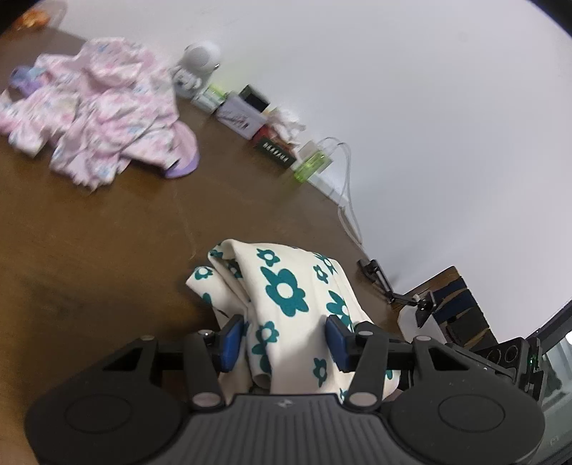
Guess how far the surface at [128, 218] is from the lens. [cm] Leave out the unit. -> 19.7
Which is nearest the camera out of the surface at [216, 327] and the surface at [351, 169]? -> surface at [216, 327]
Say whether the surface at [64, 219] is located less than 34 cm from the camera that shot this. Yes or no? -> yes
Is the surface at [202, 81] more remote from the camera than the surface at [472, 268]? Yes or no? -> no
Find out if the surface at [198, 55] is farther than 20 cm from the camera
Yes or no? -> yes
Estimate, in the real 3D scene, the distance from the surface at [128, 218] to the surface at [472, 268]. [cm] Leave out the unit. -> 129.7
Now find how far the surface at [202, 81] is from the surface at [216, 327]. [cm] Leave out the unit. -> 52.3
